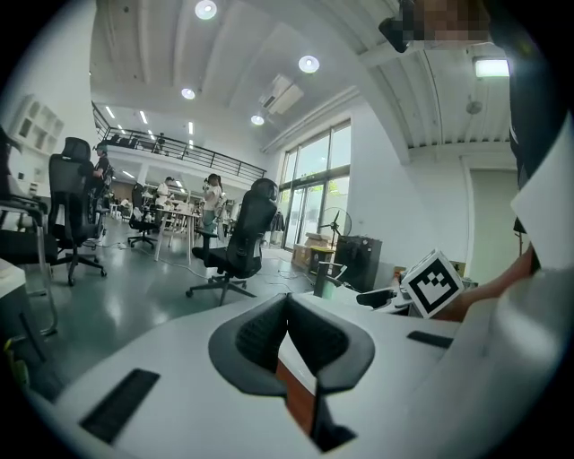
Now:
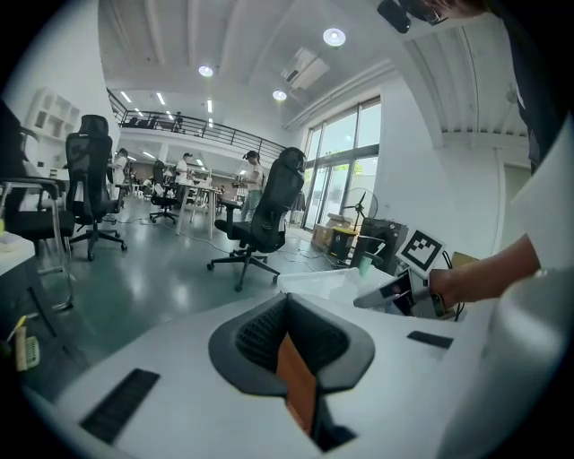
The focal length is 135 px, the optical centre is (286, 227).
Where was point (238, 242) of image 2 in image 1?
[215, 268]
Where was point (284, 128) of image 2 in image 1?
[262, 151]
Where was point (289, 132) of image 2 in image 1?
[266, 155]
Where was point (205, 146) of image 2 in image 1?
[185, 168]
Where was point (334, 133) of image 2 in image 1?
[309, 155]
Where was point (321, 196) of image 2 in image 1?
[299, 216]
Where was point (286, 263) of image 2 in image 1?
[266, 285]
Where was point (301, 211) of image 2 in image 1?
[281, 231]
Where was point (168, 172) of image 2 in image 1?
[147, 193]
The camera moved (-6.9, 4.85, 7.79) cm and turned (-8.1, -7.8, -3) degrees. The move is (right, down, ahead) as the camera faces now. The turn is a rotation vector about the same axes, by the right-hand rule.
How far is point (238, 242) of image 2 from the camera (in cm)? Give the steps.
In image 1: (215, 268)
Lens distortion: too large to triangulate
Depth ~ 212.1 cm
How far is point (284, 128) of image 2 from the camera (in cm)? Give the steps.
In image 1: (262, 151)
Lens distortion: too large to triangulate
Depth ~ 621.2 cm
